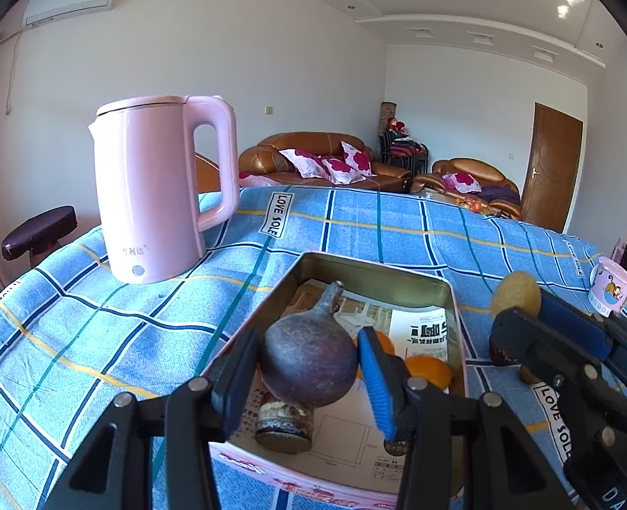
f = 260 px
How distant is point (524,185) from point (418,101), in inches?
85.2 inches

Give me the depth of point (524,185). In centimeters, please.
294.4 centimeters

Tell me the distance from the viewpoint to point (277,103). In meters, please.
2.468 meters

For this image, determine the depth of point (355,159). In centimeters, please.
292.4 centimeters

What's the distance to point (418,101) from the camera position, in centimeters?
356.6 centimeters

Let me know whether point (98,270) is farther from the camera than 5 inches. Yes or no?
Yes

